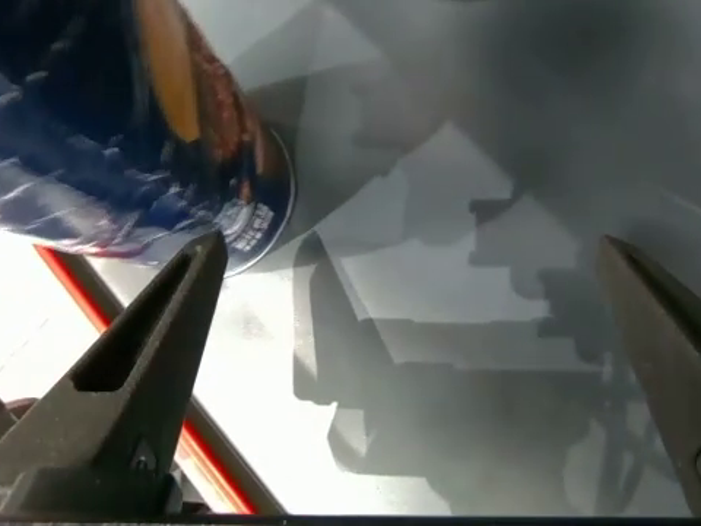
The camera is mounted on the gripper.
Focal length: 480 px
**Range to the point at (266,234) in cm? Tell me briefly.**
Roughly 18.1 cm.

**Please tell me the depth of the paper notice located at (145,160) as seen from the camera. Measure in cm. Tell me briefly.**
I can't see the paper notice here.

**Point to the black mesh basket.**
I don't see a black mesh basket.

**Find the depth of the can located at (91,130). Measure in cm. Tell me briefly.**
8.0 cm from the camera.

